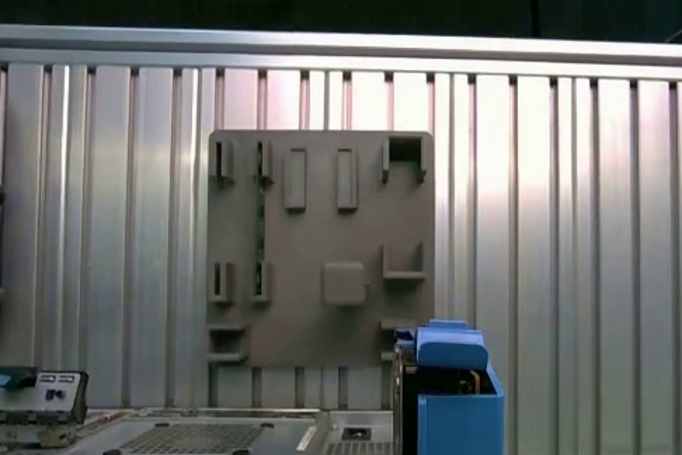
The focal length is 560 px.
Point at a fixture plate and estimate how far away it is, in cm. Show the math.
Position in the image: (322, 249)
Edges: (320, 367), (322, 131)
Size in pixels = √((322 − 320)² + (367 − 131)²) = 236 px
Actual size ≈ 21.6 cm
Depth = focal length × actual size ÷ size in pixels = 560 × 21.6 ÷ 236 = 51.3 cm
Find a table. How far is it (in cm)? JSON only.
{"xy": [630, 228], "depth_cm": 53.2}
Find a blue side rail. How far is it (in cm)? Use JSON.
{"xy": [458, 440], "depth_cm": 12.2}
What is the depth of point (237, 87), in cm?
51.6
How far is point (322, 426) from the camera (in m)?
0.445
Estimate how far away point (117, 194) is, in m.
0.508
